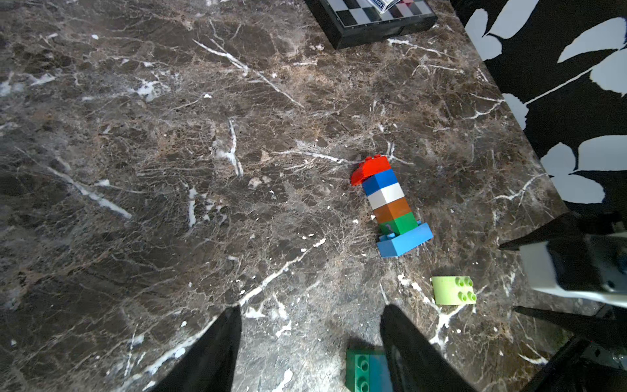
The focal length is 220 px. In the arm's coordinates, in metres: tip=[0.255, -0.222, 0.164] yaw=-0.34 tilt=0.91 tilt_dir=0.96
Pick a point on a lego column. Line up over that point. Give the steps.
Lego column: at (391, 203)
Where the gripper would land: (261, 299)
Offset right in the image ≈ 0.149 m
Offset up in the image ≈ 0.101 m
Image right, in the arm's axes = (cos(yaw), sin(yaw)) = (cos(-0.34), sin(-0.34)) = (0.943, -0.333)
Image up, in the arm's axes = (-sin(yaw), cos(yaw)) = (0.333, 0.943)
Move = offset right × image right + offset up × image up = 0.149 × (0.943, -0.333) + 0.101 × (0.333, 0.943) = (0.174, 0.046) m
New position = tip + move = (0.255, -0.222) + (0.174, 0.046) = (0.429, -0.176) m
Distance to move = √(0.174² + 0.046²) = 0.180 m
Lined up to begin with (within 0.02 m)? 0.180 ≥ 0.02, so no
